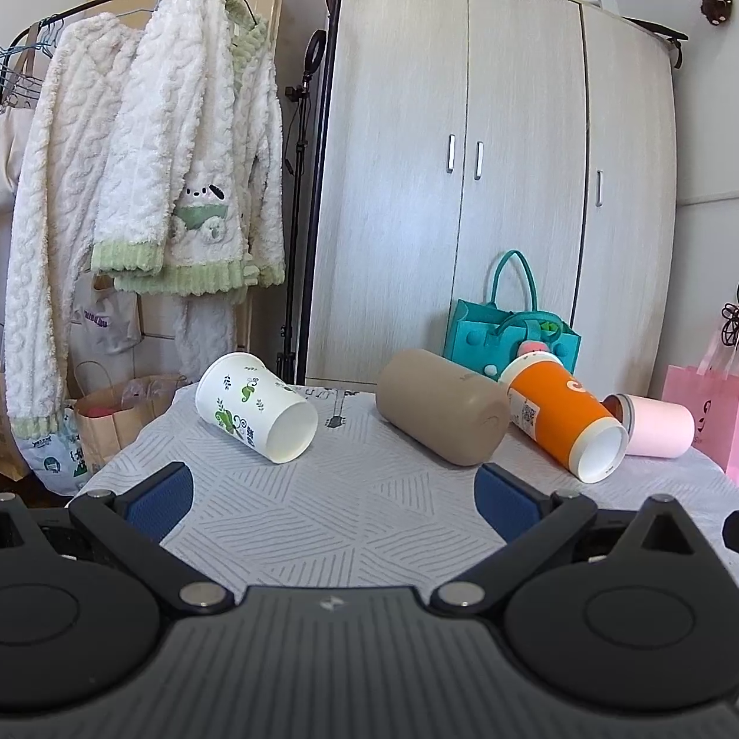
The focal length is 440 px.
Which way should I push the orange paper cup near (561,421) to get it farther from the beige cup near (441,406): right or left, from the camera's view?

right

Looking from the camera, where would a wedge on the beige cup near (441,406) stop it from drifting sideways into the pink cup near (656,427), left or right?

right

Which side should I shove the orange paper cup near (561,421) from, right or left, so it slides out of the frame across the more distant side edge?

right

Pushing the pink cup near (656,427) from its right side in the image, would it travel toward the middle or the edge of the photo?

the middle

